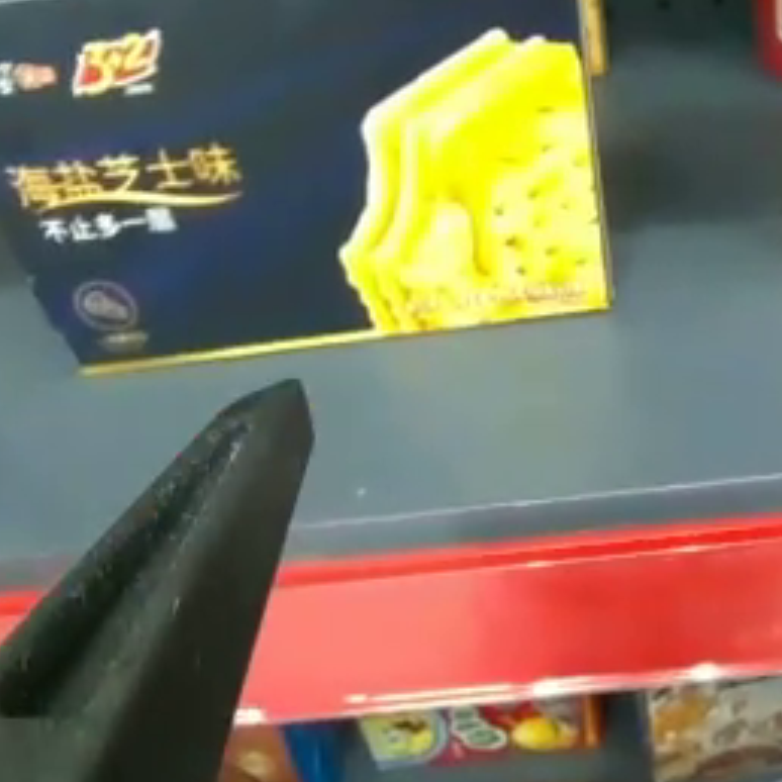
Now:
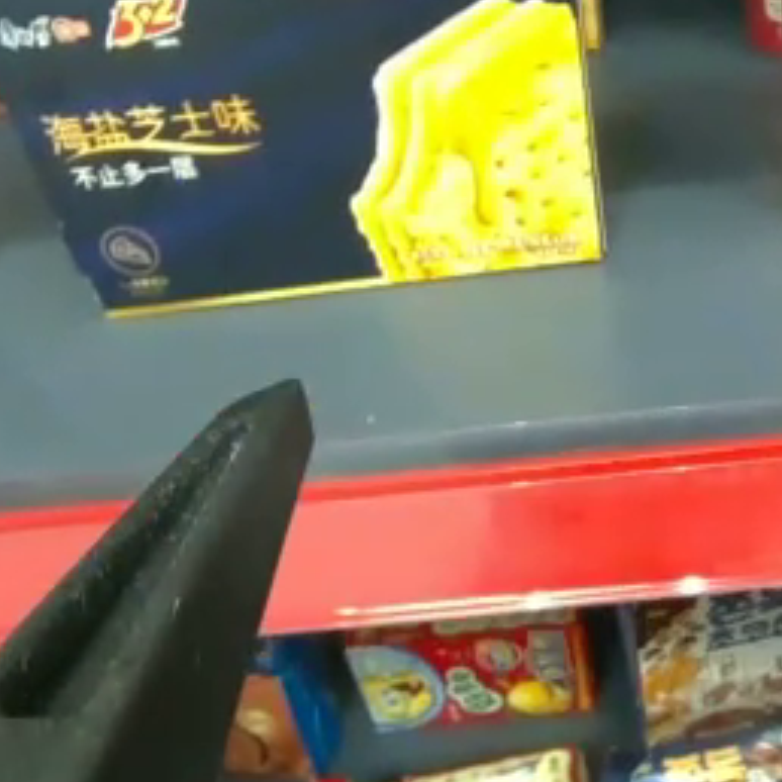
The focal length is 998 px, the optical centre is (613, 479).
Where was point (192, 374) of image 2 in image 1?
[172, 439]
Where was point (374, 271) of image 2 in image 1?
[366, 323]
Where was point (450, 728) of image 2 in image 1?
[452, 766]
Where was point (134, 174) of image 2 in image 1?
[108, 226]
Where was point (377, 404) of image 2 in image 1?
[369, 476]
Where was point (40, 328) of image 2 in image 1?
[13, 386]
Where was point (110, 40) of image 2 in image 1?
[77, 88]
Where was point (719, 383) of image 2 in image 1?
[738, 451]
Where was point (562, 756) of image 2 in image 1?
out of view
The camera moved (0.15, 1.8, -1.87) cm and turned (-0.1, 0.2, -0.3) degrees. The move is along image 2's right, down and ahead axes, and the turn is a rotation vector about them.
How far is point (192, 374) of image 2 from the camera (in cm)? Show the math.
Match in image 1: (172, 439)
Lens distortion: small
Without the rotation = (172, 439) rotated by (0.1, -0.2, 0.3) degrees = (168, 435)
Shift in y = 435 - 374 = 61 px
Pixels from centre = 435 - 479 = -44 px
Depth = (focal length · move down - pixels from centre · move ahead) / shift = (998 · 1.8 - (-44) · (-1.87)) / 61 = (1796.4 - 82.28) / 61 = 1714.12 / 61 = 28.1 cm
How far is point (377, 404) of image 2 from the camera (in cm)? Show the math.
Match in image 1: (369, 476)
Lens distortion: small
Without the rotation = (369, 476) rotated by (0.1, -0.2, 0.3) degrees = (365, 473)
Shift in y = 473 - 404 = 69 px
Pixels from centre = 473 - 479 = -6 px
Depth = (focal length · move down - pixels from centre · move ahead) / shift = (998 · 1.8 - (-6) · (-1.87)) / 69 = (1796.4 - 11.22) / 69 = 1785.18 / 69 = 25.9 cm
